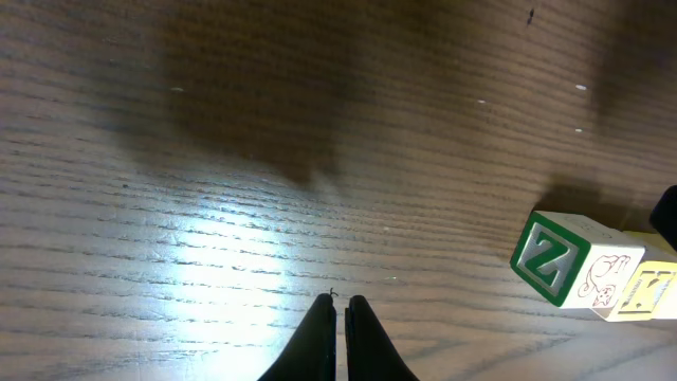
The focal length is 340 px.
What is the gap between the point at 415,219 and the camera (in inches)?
5.38

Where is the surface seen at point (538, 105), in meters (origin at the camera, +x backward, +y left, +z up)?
(-0.131, -0.076, 0.033)

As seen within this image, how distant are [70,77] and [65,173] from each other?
0.027 metres

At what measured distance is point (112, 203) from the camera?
0.104 m

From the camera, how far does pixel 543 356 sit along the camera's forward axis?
0.648ft

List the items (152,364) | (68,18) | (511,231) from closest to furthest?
(68,18) < (152,364) < (511,231)

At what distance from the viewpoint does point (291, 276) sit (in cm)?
13.1

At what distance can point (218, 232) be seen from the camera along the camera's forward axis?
0.117 m

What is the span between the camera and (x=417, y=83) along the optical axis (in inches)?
4.53

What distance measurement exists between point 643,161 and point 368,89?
141 millimetres

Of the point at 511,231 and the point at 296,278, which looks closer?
the point at 296,278

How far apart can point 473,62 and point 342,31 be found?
0.156 ft

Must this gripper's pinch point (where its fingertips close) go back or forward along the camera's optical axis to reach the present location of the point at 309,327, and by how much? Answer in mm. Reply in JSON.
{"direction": "back", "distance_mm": 23}

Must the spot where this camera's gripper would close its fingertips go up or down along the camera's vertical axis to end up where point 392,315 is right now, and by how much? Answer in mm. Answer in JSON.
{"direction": "down", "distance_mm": 22}

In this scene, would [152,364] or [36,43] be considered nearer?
[36,43]

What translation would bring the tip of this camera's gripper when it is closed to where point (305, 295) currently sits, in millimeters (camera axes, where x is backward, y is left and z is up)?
(-41, 13, -8)

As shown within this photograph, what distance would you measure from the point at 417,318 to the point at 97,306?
0.127 m

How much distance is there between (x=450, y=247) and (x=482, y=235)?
1.6 centimetres

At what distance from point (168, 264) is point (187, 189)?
0.092ft

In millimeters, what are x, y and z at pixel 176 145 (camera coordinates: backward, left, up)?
(-103, 50, 14)

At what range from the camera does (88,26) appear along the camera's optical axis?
87 millimetres

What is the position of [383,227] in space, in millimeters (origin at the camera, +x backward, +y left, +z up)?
(-134, -17, -14)

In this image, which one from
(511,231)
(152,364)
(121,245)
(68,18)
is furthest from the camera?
(511,231)

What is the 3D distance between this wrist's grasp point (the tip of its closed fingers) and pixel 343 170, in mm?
48

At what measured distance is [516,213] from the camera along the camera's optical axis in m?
0.150

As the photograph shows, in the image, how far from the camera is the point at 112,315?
118mm

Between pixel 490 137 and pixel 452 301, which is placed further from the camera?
pixel 452 301
